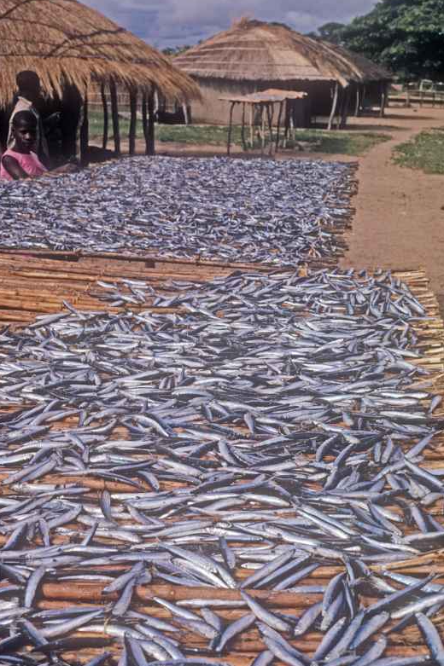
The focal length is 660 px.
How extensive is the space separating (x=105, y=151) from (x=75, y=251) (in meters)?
11.5

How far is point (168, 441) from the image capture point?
11.0 ft

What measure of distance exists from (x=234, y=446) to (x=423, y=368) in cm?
155

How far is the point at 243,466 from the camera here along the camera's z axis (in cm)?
315

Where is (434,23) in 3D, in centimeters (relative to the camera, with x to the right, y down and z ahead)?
(1539, -2248, 4782)

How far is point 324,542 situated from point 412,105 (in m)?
49.3

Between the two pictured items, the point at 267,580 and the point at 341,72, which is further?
the point at 341,72

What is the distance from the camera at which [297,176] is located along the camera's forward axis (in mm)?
13075

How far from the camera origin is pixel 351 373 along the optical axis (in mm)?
4137

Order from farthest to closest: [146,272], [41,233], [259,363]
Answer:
[41,233]
[146,272]
[259,363]

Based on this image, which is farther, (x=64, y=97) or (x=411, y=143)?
(x=411, y=143)

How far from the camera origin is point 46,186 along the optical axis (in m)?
10.4

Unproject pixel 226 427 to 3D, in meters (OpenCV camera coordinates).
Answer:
(0.02, 0.50, 3.48)

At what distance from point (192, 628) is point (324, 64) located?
30.7 m

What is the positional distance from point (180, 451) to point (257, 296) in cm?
246

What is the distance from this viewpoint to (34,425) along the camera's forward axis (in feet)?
11.5

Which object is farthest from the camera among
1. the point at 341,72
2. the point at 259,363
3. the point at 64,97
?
the point at 341,72

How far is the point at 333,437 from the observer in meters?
3.36

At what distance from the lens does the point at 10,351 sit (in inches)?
174

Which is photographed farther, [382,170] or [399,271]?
[382,170]

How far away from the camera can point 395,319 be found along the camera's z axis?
5.02m

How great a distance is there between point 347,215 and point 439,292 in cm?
241

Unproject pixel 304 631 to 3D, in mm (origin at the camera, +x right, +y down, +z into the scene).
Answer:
(283, 1027, 2273)
